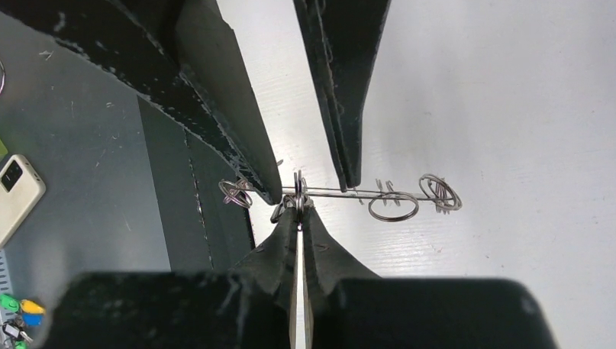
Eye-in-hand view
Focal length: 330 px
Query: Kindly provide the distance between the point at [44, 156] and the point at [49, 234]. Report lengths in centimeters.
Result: Around 12.6 centimeters
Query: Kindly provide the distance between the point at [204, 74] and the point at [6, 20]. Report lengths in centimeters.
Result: Around 65.8 centimeters
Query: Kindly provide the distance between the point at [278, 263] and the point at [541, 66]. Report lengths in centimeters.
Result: Around 35.9 centimeters
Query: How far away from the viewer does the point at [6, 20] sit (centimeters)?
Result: Around 51.2 centimeters
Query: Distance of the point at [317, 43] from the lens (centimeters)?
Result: Around 7.5 centimeters
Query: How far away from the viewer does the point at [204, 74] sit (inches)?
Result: Around 3.4 inches
